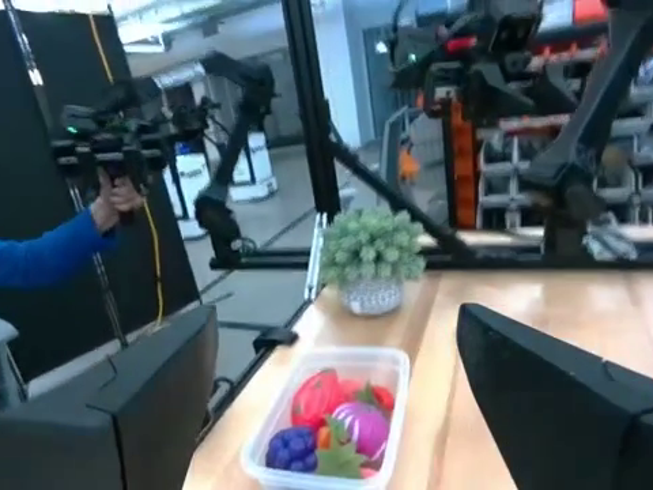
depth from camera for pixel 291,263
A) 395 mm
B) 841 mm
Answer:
B
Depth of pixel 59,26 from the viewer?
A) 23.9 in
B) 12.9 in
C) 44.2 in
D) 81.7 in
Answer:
D
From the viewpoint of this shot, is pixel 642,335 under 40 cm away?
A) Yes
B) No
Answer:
B
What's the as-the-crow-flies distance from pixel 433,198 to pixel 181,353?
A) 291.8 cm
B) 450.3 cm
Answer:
A
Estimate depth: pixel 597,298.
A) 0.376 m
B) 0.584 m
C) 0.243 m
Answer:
B
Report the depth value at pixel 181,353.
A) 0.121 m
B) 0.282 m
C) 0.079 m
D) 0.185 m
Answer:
C
